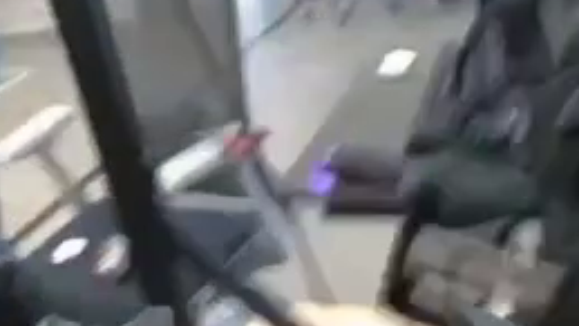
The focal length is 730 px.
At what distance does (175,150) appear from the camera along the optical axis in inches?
63.43

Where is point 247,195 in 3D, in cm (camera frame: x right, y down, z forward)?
(-9.7, 7.3, 159.0)

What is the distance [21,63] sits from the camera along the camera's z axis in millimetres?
5190

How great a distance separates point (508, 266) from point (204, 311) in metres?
0.528

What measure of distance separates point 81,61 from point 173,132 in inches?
43.80

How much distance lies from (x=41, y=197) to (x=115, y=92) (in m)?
2.901

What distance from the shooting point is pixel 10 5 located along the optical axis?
567.2cm

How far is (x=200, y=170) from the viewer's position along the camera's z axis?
4.837 feet

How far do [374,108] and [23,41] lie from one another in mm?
5025

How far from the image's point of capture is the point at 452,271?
0.242m

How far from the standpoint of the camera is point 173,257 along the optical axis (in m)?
0.648

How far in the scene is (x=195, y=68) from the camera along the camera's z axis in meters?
1.694

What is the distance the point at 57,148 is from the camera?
6.008 ft

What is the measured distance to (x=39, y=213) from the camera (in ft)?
10.385

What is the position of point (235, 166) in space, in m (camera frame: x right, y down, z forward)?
(-0.115, 0.009, 1.505)

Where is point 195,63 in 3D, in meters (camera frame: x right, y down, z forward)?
(-0.222, -0.230, 1.694)
